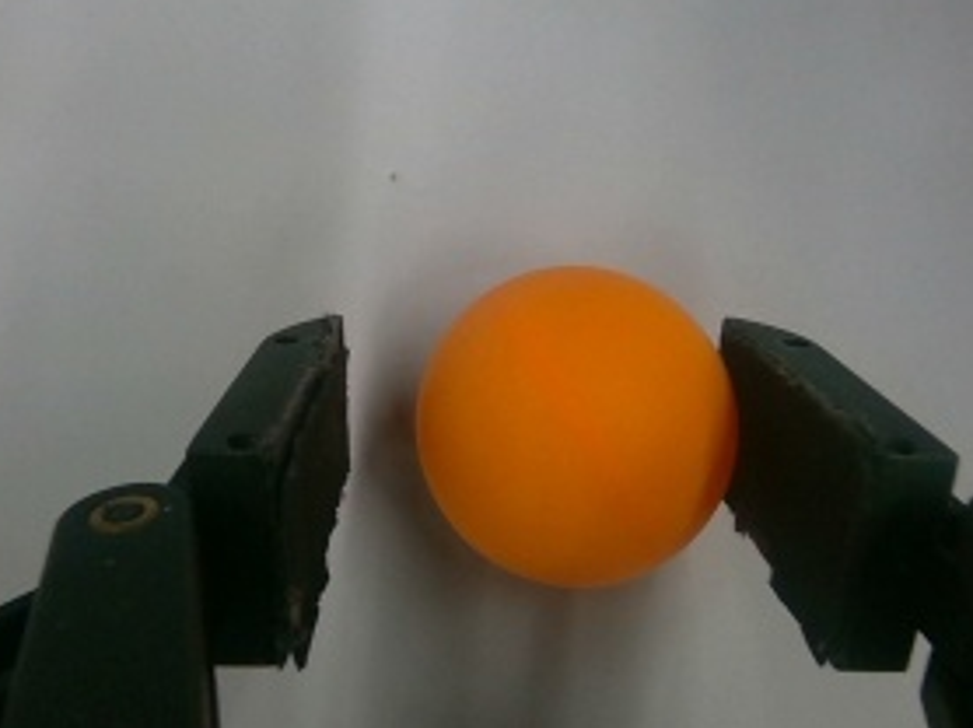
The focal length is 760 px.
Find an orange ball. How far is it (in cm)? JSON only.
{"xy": [575, 425], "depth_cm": 8.7}
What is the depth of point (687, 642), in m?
0.112
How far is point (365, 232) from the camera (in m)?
0.121
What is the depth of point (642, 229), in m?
0.121
